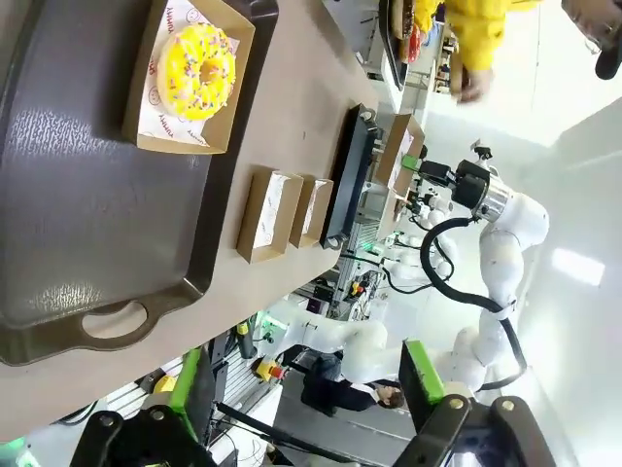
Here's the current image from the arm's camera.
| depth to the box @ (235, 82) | 0.336 m |
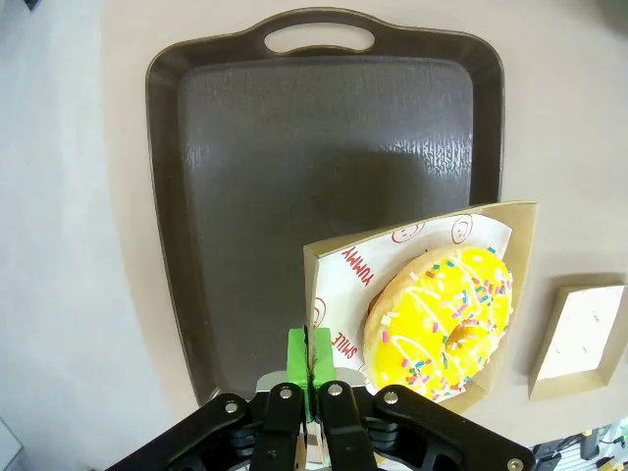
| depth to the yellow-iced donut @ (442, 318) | 0.143 m |
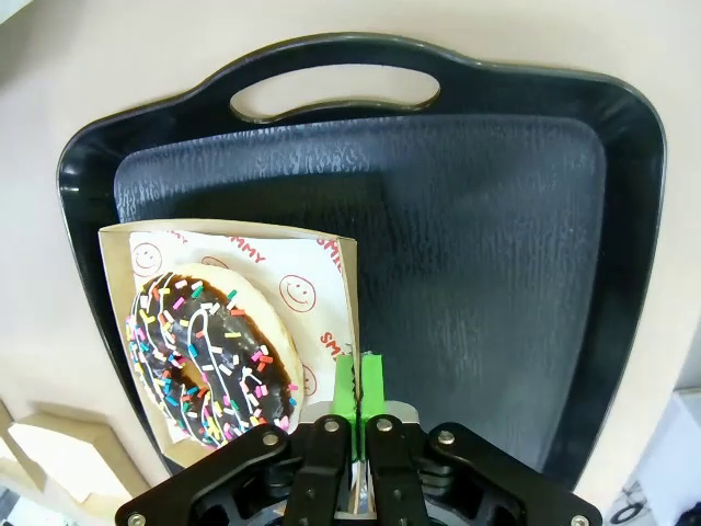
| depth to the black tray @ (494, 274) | 0.183 m |
